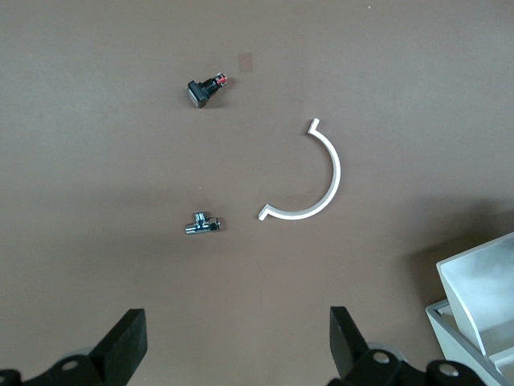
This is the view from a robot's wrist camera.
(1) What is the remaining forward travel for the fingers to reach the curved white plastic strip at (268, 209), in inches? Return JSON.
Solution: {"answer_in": 15.0}
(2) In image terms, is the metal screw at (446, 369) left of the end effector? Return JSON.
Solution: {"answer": false}
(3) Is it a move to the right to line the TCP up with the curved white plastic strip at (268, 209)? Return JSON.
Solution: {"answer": true}
